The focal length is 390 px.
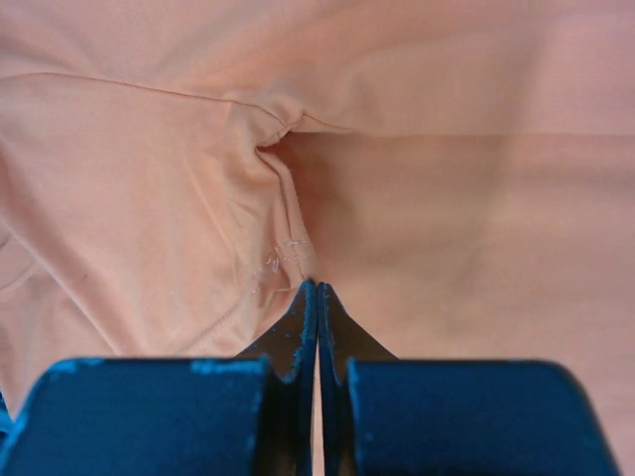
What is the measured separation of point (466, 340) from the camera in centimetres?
17.2

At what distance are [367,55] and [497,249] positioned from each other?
92 millimetres

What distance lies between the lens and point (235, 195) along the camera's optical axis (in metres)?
0.161

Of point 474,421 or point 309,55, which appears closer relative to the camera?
point 474,421

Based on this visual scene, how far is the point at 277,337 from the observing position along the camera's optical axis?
0.304 ft

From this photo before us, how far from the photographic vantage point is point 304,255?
0.152 meters

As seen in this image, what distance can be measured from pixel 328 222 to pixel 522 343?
98 mm

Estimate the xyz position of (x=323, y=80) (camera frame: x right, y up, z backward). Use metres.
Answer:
(0.001, 0.063, -0.152)

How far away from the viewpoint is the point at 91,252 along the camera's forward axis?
0.697 ft

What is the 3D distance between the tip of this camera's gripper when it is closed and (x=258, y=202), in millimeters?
43

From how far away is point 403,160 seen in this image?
0.158 meters

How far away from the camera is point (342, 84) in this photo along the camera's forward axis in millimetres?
150

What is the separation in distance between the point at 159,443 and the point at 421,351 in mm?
164

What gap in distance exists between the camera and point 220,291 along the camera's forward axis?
7.41 inches

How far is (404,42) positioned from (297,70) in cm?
4.3

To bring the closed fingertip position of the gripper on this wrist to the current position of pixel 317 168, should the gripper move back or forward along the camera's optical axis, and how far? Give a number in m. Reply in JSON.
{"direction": "forward", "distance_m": 0.020}

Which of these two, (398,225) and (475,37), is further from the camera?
(398,225)

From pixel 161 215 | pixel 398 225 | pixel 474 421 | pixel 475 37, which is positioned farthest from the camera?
pixel 161 215

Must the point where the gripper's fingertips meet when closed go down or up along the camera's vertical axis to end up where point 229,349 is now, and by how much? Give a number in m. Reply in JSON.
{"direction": "down", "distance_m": 0.034}

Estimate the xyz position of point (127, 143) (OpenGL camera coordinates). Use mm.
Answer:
(-93, 48, -186)

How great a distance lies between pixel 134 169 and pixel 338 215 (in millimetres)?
103

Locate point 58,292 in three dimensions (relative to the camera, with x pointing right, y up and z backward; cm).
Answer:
(-16.1, -3.0, -23.5)

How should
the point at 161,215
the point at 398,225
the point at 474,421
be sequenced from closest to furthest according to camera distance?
the point at 474,421 → the point at 398,225 → the point at 161,215

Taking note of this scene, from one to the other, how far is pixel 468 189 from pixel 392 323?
69 mm

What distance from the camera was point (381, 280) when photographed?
0.175m

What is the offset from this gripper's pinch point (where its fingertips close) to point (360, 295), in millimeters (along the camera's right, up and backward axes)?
(20, -5, -31)
